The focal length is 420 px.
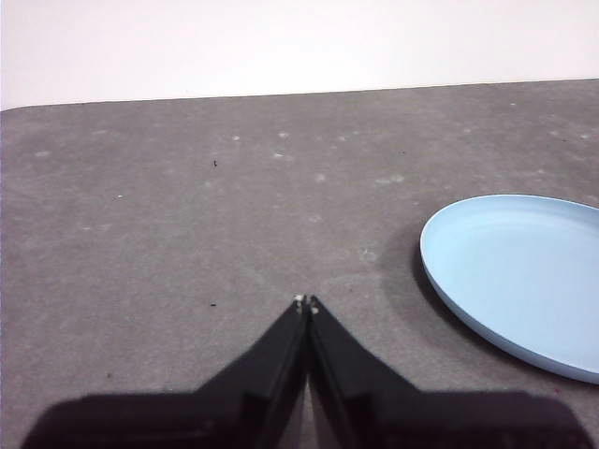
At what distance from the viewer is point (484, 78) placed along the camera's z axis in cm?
78.8

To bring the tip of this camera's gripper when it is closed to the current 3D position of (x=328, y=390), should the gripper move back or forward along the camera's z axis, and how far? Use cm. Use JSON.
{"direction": "back", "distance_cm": 4.7}

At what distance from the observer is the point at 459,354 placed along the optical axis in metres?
0.265

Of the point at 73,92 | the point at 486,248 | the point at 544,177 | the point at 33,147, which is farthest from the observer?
the point at 73,92

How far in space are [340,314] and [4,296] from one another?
239mm

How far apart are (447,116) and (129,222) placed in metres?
0.481

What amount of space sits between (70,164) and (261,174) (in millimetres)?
221

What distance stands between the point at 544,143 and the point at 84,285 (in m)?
0.553

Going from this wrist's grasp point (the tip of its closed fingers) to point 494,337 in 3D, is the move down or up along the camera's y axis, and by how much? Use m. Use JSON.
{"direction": "down", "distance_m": 0.038}

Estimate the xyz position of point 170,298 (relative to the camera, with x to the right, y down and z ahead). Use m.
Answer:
(-0.097, 0.052, 0.303)

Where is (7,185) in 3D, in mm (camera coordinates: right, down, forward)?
(-311, -41, 445)

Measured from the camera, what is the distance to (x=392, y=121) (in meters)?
0.625

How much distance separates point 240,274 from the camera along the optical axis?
1.072 ft

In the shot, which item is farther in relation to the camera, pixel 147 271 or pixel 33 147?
pixel 33 147

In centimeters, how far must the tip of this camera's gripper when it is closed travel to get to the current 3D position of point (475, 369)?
17.0

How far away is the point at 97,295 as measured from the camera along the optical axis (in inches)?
12.05

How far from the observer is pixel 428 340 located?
27.4 cm

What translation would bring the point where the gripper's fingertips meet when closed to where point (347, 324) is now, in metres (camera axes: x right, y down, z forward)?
(0.028, 0.040, 0.153)

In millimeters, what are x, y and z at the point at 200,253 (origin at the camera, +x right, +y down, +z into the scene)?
(-87, 23, 349)

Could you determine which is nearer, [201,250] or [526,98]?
[201,250]

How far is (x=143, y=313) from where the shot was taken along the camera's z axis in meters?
0.290

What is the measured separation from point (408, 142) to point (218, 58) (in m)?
0.345

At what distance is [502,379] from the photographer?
0.820 ft

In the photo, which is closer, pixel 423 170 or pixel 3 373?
pixel 3 373

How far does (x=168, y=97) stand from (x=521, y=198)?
562 millimetres

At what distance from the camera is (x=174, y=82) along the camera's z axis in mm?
694

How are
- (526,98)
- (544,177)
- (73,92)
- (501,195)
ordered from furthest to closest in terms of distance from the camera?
(526,98) > (73,92) > (544,177) > (501,195)
